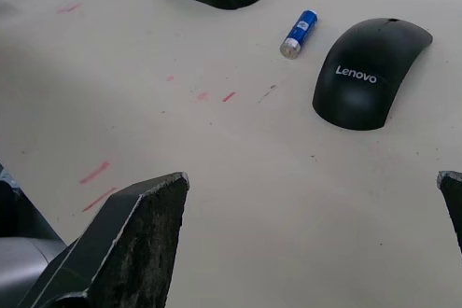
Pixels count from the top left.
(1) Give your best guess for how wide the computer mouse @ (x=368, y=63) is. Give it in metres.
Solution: A gripper closing on the computer mouse @ (x=368, y=63) needs an opening of about 0.048 m.
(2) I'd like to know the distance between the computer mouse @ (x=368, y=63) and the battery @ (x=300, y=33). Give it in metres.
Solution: The segment joining the computer mouse @ (x=368, y=63) and the battery @ (x=300, y=33) has a length of 0.074 m.
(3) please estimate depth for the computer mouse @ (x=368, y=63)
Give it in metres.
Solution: From the lens, the computer mouse @ (x=368, y=63) is about 0.217 m away.
